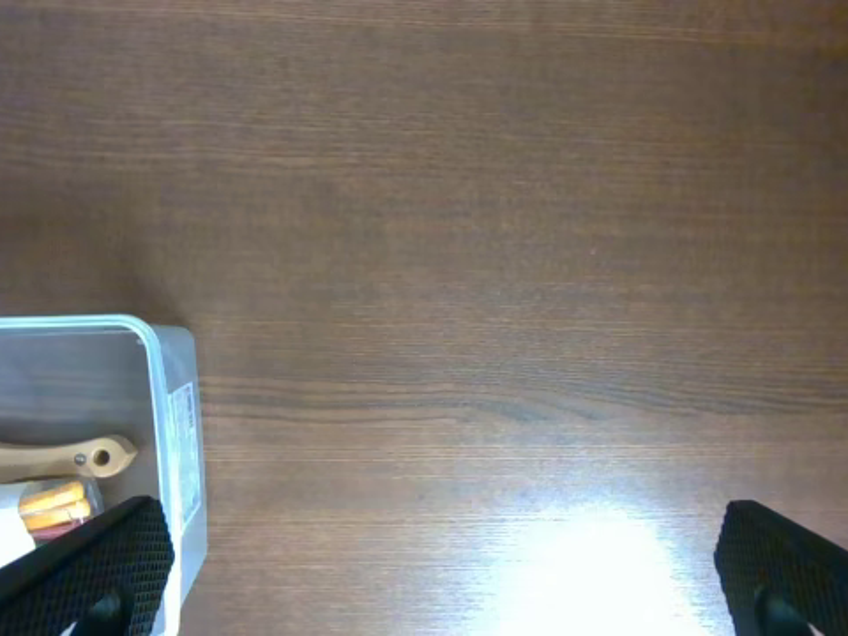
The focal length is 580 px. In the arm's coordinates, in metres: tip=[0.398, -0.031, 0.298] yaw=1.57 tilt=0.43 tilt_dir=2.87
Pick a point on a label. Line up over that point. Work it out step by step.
Label: at (182, 423)
Going straight down, the gripper lands at: (386, 359)
Offset right in the picture ≈ -0.120 m
Offset up in the picture ≈ -0.033 m
Picture right, in the arm's axes = (cos(yaw), sin(yaw)) = (cos(1.57), sin(1.57)) = (0.001, 1.000)
Picture up, in the arm's axes = (-sin(yaw), cos(yaw)) = (-1.000, 0.001)
Move = offset right · picture right + offset up · picture up = -0.120 · (0.001, 1.000) + (-0.033) · (-1.000, 0.001) = (0.033, -0.120) m
Target = tip + move = (0.398, -0.031) + (0.033, -0.120) = (0.431, -0.151) m
Distance to move = √(0.033² + (-0.120)²) = 0.124 m
Lined up before moving (within 0.02 m)? 0.124 ≥ 0.02, so no
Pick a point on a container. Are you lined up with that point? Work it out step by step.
Container: at (64, 378)
Going straight down, the gripper lands at: (386, 359)
Offset right in the picture ≈ -0.214 m
Offset up in the picture ≈ -0.013 m
Picture right, in the arm's axes = (cos(yaw), sin(yaw)) = (cos(1.57), sin(1.57)) = (0.001, 1.000)
Picture up, in the arm's axes = (-sin(yaw), cos(yaw)) = (-1.000, 0.001)
Move = offset right · picture right + offset up · picture up = -0.214 · (0.001, 1.000) + (-0.013) · (-1.000, 0.001) = (0.013, -0.214) m
Target = tip + move = (0.398, -0.031) + (0.013, -0.214) = (0.411, -0.245) m
Distance to move = √(0.013² + (-0.214)²) = 0.214 m
Lined up (within 0.02 m)? 0.214 ≥ 0.02, so no
